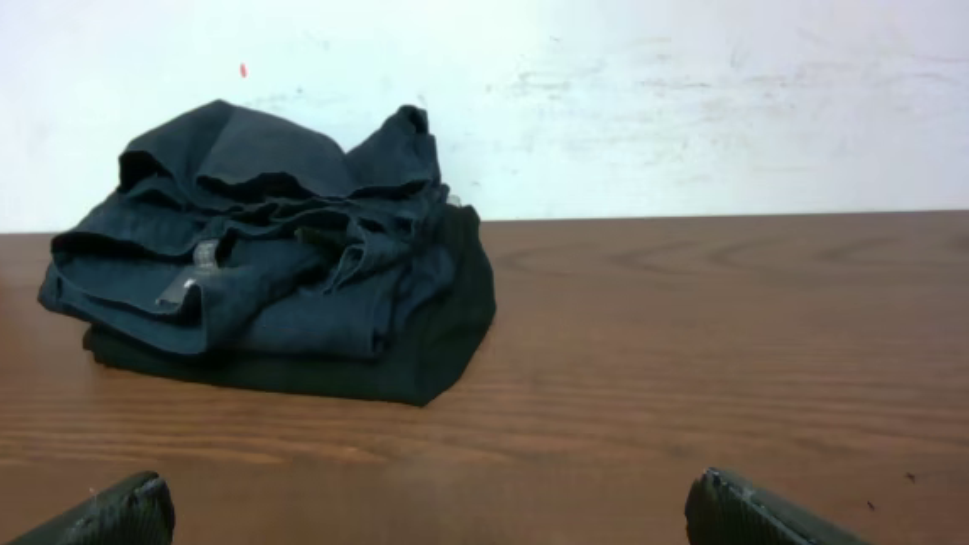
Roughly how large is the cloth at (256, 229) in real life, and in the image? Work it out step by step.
Actual size ≈ 22.7 cm
Edge pixels: (78, 226), (429, 232)
Apparent size = √((429 − 78)² + (232 − 226)²) = 351 px
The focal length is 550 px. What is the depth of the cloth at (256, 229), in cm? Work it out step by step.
Depth = focal length × actual size / apparent size = 550 × 22.7 / 351 = 35.6 cm
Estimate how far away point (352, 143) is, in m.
0.578
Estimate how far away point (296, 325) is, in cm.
34.4
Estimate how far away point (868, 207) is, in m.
0.606
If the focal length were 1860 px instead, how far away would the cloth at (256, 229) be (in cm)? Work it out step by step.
Depth = focal length × actual size / apparent size = 1860 × 22.7 / 351 = 120.3 cm
